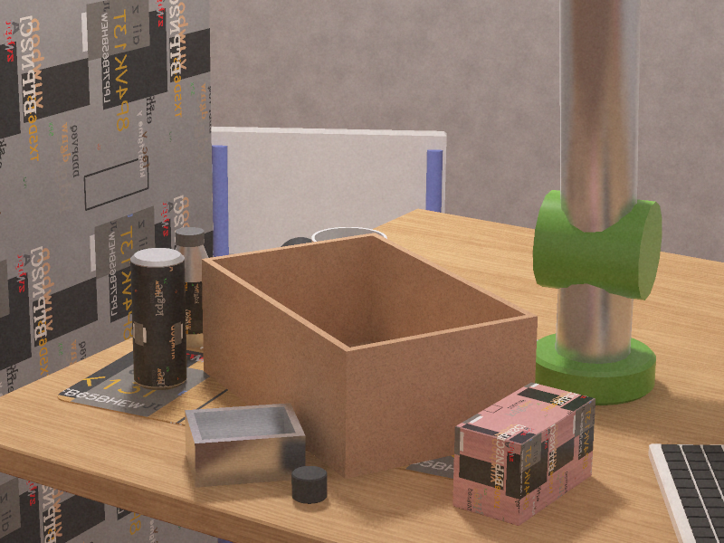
| camera depth of the can at pixel (x=158, y=319) | 1.8 m |
| shallower of the box at pixel (x=523, y=452) and the surface at (x=484, y=223) | The box at pixel (x=523, y=452) |
| the tray at pixel (x=243, y=444) depth value | 1.6 m |
| real distance the cylinder at pixel (x=309, y=484) to the box at pixel (x=523, y=452) | 0.2 m |
| the surface at (x=328, y=286) vs the cylinder at pixel (x=309, y=484) nearer camera | The cylinder at pixel (x=309, y=484) |
| sensor-to-surface at (x=147, y=426) distance | 1.7 m |
